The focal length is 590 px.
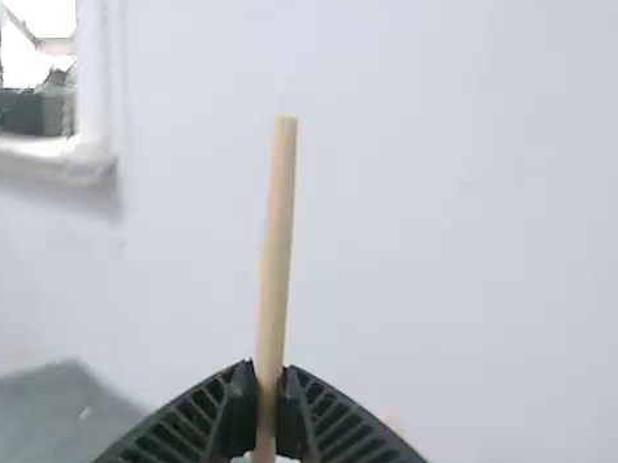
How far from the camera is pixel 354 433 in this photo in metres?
0.10

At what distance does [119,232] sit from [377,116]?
0.989ft

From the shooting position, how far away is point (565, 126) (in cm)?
37.6

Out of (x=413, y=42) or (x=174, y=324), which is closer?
(x=413, y=42)

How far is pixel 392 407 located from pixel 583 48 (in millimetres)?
292

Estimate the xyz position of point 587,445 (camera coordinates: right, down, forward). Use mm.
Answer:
(190, 146, 407)

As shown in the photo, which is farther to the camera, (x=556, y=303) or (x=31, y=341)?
(x=31, y=341)

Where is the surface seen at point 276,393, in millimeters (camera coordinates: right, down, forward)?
(-7, 35, 125)

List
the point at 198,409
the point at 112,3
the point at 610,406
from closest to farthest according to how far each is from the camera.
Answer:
the point at 198,409 → the point at 610,406 → the point at 112,3

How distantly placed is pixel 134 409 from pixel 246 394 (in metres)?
0.57

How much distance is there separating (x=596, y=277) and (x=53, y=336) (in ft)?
1.91

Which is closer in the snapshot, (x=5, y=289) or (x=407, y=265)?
(x=407, y=265)

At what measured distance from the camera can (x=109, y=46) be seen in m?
0.55

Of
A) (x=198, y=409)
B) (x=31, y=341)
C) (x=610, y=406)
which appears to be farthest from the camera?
(x=31, y=341)

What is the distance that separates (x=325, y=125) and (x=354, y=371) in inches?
7.94

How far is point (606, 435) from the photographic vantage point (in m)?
0.40

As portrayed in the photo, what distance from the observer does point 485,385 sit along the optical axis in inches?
17.09

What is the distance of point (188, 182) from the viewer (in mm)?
532

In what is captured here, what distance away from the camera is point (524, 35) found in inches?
14.94

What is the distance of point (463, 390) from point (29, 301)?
1.708ft

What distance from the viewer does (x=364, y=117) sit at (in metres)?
0.44

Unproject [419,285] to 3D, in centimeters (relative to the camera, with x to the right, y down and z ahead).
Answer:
(8.3, 4.0, 44.3)

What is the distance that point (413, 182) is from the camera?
0.43 m
